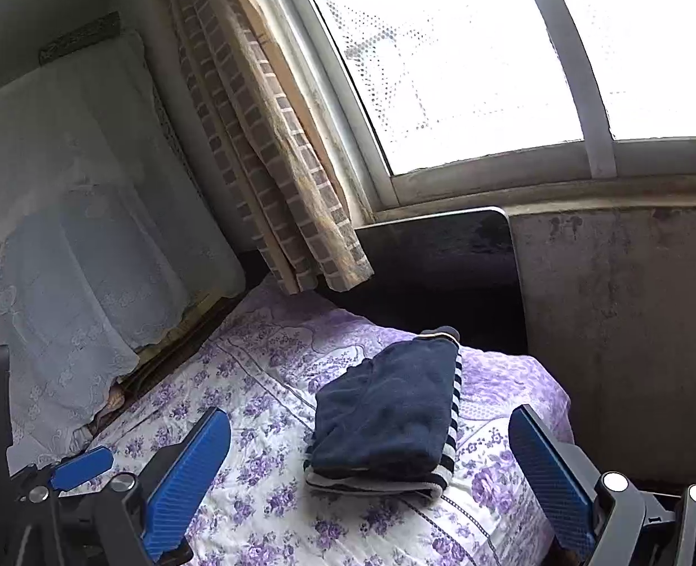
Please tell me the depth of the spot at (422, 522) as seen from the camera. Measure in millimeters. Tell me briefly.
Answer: The spot at (422, 522) is at a depth of 316 mm.
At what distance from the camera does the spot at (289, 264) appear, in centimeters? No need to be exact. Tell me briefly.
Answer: The camera is separated from the spot at (289, 264) by 83 cm.
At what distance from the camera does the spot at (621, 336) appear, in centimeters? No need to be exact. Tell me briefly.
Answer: In camera coordinates, the spot at (621, 336) has a depth of 53 cm.
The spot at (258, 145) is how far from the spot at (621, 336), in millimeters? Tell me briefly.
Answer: Going straight from the spot at (621, 336) to the spot at (258, 145) covers 836 mm.
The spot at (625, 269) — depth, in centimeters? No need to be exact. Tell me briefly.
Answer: The depth of the spot at (625, 269) is 47 cm.
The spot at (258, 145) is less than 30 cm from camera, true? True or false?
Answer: false
